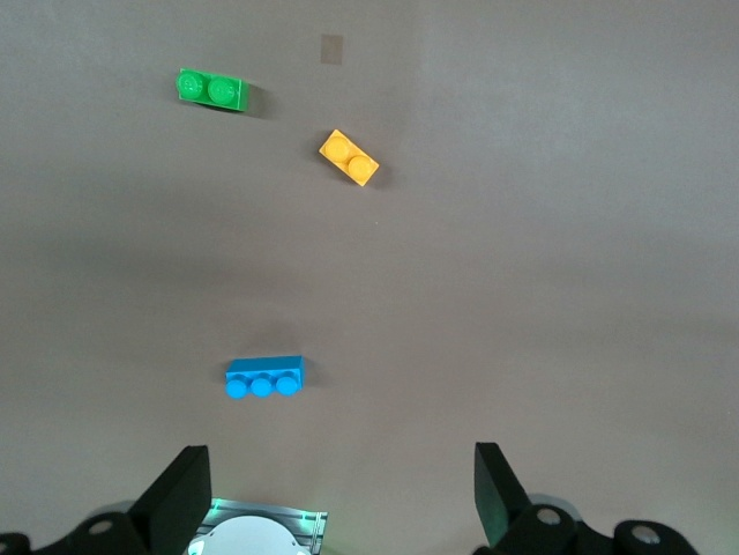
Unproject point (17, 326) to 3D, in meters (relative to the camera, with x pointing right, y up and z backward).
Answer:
(-0.465, -0.058, -0.580)

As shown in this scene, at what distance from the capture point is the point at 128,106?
1.660 feet

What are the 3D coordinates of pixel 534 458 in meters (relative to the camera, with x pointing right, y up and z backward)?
(0.248, -0.271, -0.686)

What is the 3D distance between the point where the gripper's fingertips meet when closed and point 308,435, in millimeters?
523

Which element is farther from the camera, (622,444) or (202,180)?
(622,444)

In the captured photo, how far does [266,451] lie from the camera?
661 millimetres

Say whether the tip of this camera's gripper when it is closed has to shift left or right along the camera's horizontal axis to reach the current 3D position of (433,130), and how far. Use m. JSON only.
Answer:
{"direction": "right", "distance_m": 0.082}

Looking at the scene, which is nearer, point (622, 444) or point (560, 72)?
point (560, 72)

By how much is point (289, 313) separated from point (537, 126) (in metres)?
0.388

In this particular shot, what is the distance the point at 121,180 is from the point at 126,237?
0.227 ft

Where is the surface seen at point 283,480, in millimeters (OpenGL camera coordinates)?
(-136, -301, -678)

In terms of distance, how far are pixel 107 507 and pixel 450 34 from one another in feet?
2.665

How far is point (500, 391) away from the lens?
2.118 ft

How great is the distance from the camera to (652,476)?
0.709 meters

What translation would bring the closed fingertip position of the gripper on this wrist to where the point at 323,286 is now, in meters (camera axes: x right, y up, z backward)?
(-0.054, 0.058, -0.419)

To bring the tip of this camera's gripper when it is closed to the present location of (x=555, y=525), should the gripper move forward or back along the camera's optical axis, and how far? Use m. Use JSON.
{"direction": "back", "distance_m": 0.064}

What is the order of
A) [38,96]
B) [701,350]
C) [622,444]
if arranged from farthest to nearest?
[622,444]
[701,350]
[38,96]

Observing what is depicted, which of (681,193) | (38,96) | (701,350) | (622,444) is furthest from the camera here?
(622,444)

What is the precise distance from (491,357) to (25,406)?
0.653 m

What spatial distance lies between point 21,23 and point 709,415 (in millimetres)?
1026

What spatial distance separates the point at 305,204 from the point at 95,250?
0.270 m

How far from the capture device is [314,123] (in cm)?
52.1

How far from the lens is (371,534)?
2.364ft

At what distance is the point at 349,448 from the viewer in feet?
2.182

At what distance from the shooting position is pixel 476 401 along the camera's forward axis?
0.649 meters

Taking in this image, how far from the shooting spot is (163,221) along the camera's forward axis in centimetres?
54.8

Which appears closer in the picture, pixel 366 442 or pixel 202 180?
pixel 202 180
